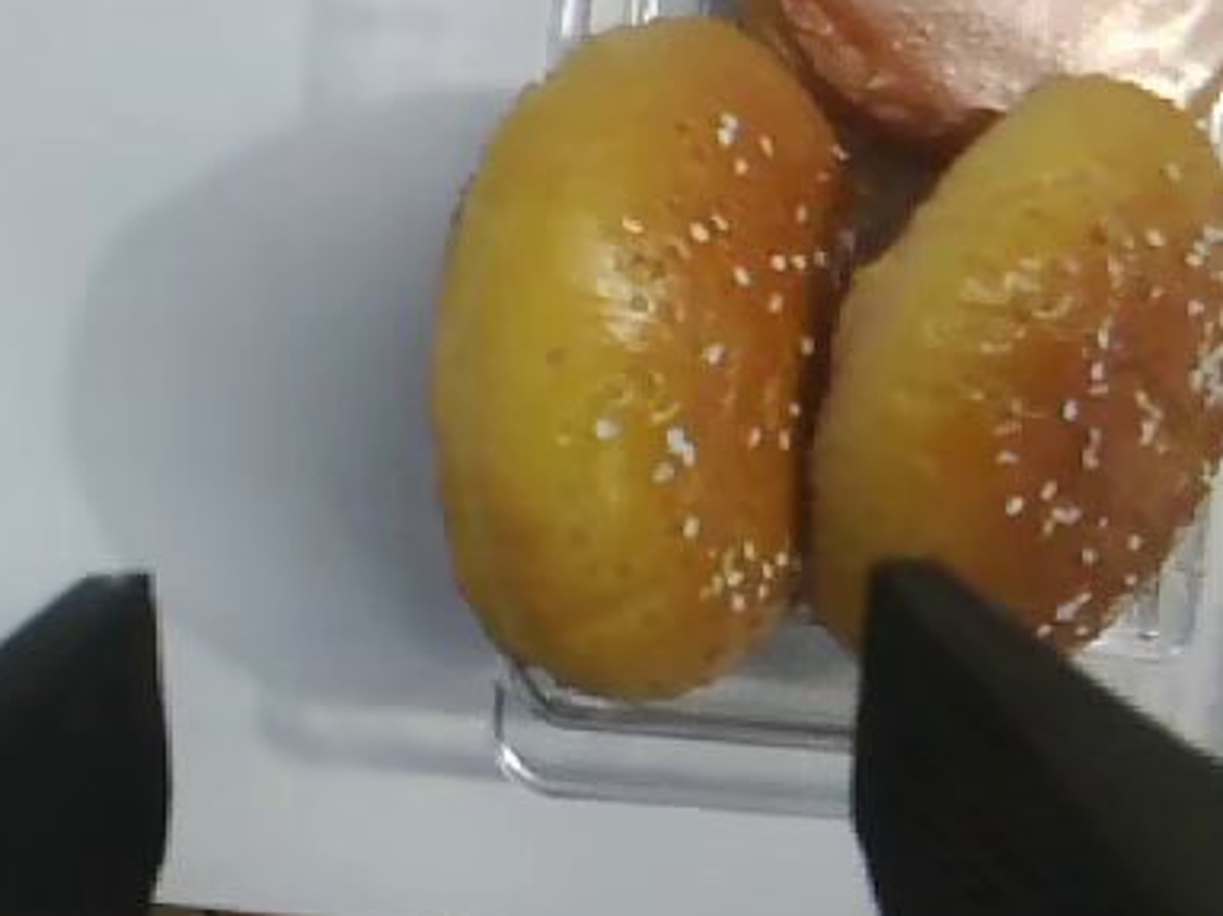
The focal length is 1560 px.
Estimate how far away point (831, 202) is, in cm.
20.7
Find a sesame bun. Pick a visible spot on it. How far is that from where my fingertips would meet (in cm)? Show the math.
Where the fingertips would meet: at (513, 737), depth ≈ 12.1 cm
Sesame bun: at (646, 260), depth ≈ 17.9 cm
Forward = object depth - fingertip depth = 17.9 - 12.1 = 5.8 cm
Right of the fingertips ≈ 1.6 cm
Down from the fingertips ≈ -4.1 cm
Distance = sqrt(forward^2 + right^2 + down^2) = sqrt(5.8^2 + 1.6^2 + (-4.1)^2) = 7.3 cm
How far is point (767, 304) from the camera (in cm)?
19.0
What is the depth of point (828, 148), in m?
0.21
